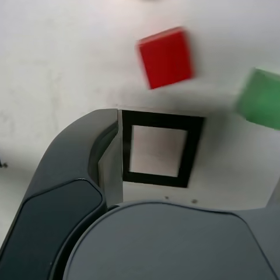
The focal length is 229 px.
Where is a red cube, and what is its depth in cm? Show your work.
Location: (165, 56)
Edge pixels: (159, 33), (174, 83)
Apparent size = √((174 − 159)² + (83 − 33)²) = 52 px
True size ≈ 4.6 cm
Depth = focal length × true size / apparent size = 229 × 4.6 / 52 = 20.3 cm
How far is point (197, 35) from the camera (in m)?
0.21
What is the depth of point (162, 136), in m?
0.27
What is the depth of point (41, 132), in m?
0.29
